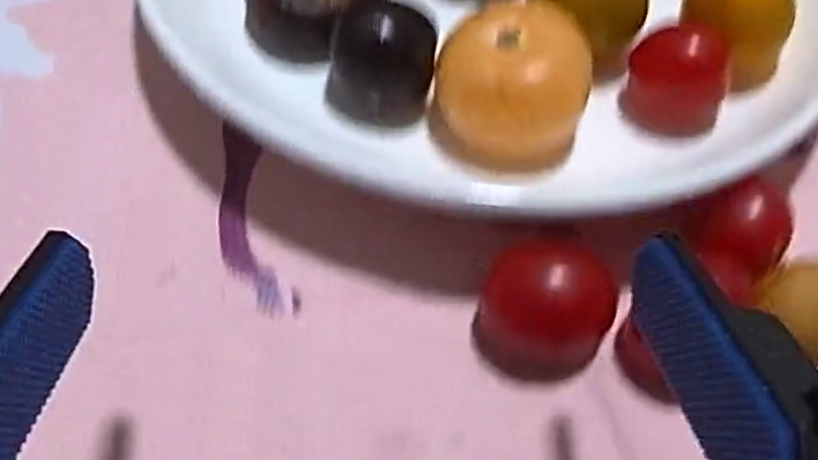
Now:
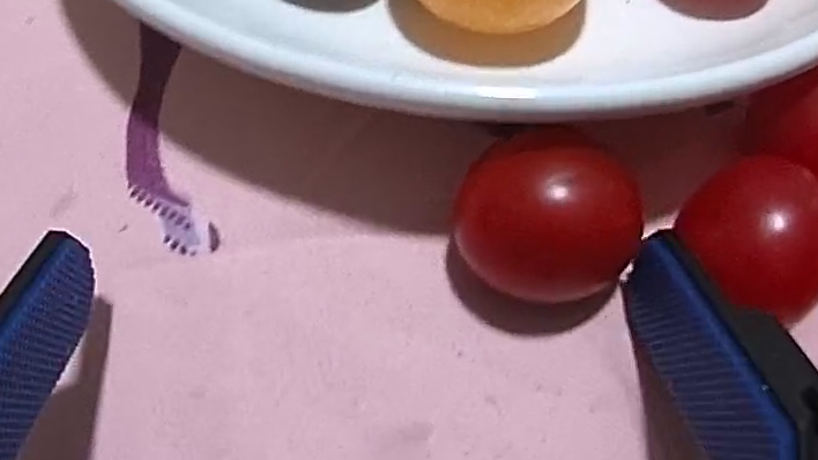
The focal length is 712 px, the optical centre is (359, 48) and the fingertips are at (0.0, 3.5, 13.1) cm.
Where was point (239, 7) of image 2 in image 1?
[310, 123]
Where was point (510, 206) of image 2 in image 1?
[520, 288]
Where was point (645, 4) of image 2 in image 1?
[621, 128]
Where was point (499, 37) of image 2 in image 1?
[513, 157]
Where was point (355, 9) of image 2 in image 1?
[402, 129]
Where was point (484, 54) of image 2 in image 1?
[500, 170]
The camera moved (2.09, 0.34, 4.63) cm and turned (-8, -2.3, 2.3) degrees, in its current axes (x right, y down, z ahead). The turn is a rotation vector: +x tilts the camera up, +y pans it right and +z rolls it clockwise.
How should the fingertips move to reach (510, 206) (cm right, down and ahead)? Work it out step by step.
Same point in image 1: (520, 288)
Lens distortion: too large to triangulate
Estimated depth ≈ 10.6 cm
Right of the camera = (x − centre x) × depth / focal length = (510 − 359) × 10.6 / 712 = 2.2 cm
Down from the camera = (y − centre y) × depth / focal length = (206 − 48) × 10.6 / 712 = 2.4 cm
Offset = (right, down, depth) − fingertips = (2.2, 2.4, 10.6) − (0.0, 3.5, 13.1) = (2.2, -1.1, -2.5) cm
Would closing now pinch that exact spot? maybe
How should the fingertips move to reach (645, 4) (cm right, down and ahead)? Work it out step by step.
Same point in image 1: (621, 128)
Lens distortion: too large to triangulate
Estimated depth ≈ 14.6 cm
Right of the camera ≈ 6.2 cm
Down from the camera ≈ -1.0 cm
Offset = (right, down, depth) − fingertips = (6.2, -1.0, 14.6) − (0.0, 3.5, 13.1) = (6.2, -4.5, 1.5) cm
Would closing now pinch that exact spot? no
